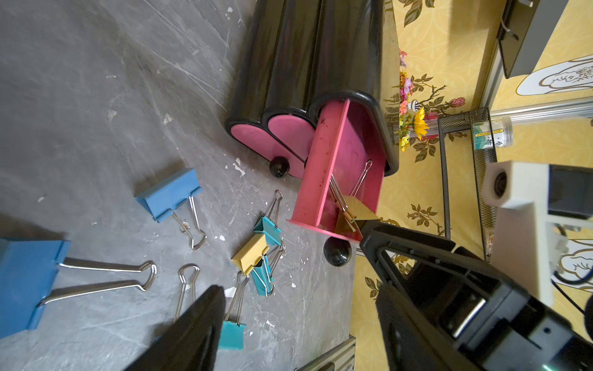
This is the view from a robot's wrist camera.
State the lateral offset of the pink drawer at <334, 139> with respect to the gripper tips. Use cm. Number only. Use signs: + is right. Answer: 3.0
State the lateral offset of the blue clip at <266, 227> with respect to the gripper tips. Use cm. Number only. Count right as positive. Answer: -4.6
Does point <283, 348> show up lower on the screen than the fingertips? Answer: yes
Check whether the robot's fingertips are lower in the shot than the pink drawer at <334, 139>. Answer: yes
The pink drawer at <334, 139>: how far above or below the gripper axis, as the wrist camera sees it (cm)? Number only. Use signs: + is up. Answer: 3.9
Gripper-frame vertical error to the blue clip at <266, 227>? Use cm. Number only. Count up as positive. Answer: -10.9
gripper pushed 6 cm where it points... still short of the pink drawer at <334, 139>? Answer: yes
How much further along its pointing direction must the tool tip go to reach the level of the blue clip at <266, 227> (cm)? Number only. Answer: 18.2
